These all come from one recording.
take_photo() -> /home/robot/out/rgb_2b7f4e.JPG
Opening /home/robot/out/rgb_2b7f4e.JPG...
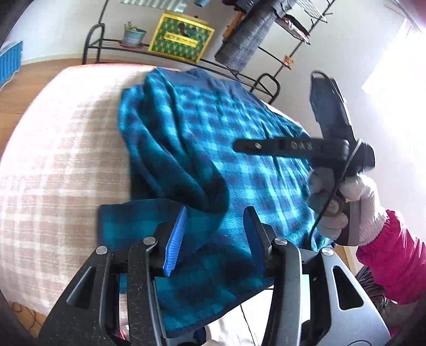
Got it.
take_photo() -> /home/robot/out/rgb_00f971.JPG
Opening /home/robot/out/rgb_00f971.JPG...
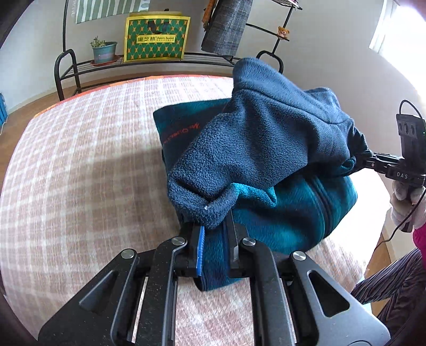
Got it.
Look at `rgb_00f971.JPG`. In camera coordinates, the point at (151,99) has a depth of thirty-three centimetres.
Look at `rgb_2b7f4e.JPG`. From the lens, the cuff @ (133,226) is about fifteen centimetres away.
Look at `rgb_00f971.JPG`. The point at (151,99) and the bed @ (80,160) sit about twenty centimetres from each other.
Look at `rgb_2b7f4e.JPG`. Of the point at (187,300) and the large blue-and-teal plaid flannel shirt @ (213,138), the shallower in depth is the point at (187,300).
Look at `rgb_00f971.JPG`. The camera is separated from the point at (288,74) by one hundred twenty-eight centimetres.
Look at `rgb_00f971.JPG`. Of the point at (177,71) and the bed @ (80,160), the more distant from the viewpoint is the point at (177,71).
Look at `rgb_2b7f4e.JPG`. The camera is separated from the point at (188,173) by twenty-two centimetres.
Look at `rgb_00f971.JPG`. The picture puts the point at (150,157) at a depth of twenty-three centimetres.
